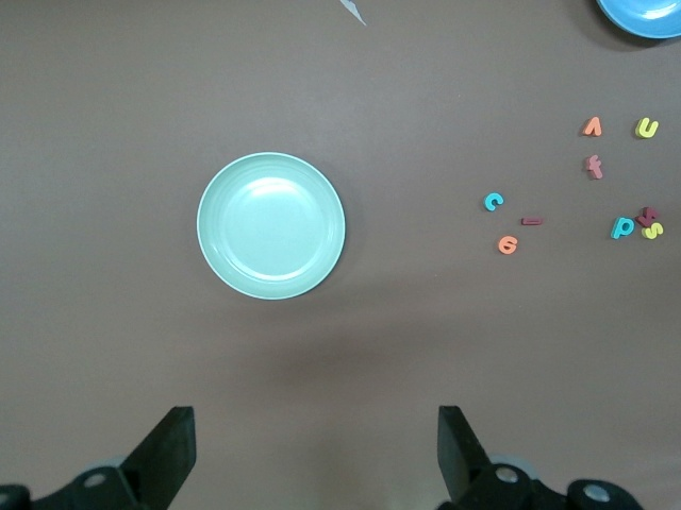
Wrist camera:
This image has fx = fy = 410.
Forward gap along the gripper's pointing direction between gripper tips and the green plate @ column 270, row 220? (in centimeters)
=> Looks like 41.0 cm.
Estimate the sideways and vertical offset of the green plate @ column 270, row 220 from the gripper's line of sight. (in centimeters)
=> Correction is 9.0 cm to the left and 8.0 cm up.
